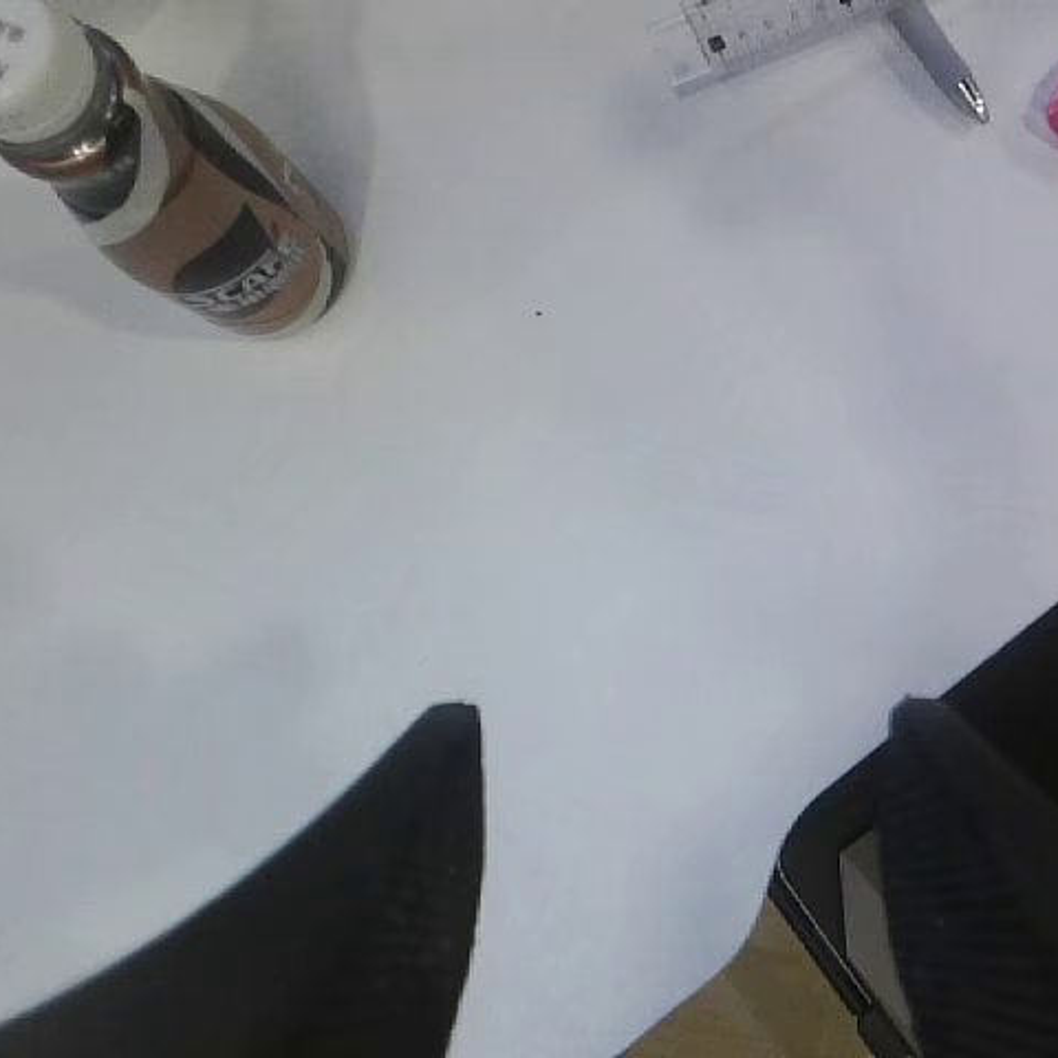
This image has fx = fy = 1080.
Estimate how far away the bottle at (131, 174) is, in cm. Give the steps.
Real size ≈ 4.7 cm
Opposite edges: (92, 241), (182, 89)
Size in pixels = sqrt((182 - 92)^2 + (241 - 89)^2) = 177 px
Distance = focal length * real size / size in pixels = 1080 * 4.7 / 177 = 28.7 cm
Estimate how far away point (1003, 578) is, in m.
0.381
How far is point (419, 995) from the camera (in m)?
0.095
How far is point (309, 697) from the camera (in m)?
0.380
